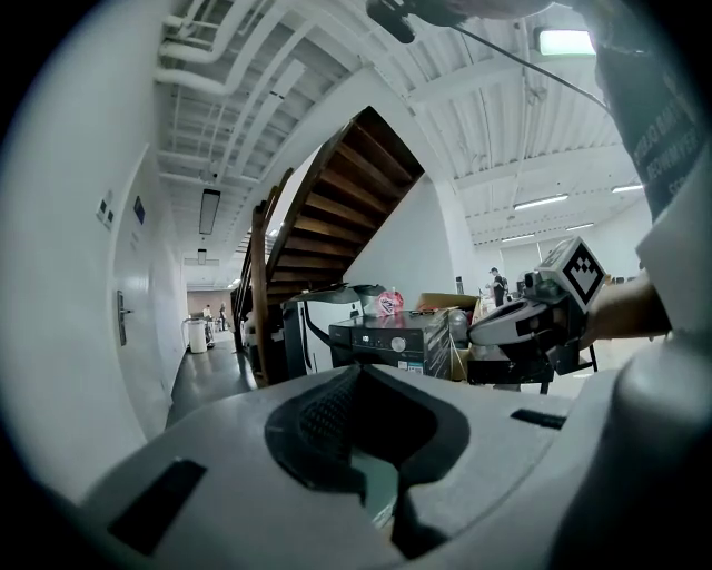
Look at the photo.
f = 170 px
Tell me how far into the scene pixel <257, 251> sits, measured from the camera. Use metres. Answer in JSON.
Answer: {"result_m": 2.0}
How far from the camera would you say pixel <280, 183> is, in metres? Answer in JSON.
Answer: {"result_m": 1.6}
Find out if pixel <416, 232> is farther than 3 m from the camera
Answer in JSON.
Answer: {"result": false}
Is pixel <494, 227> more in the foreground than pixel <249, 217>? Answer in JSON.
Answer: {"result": false}
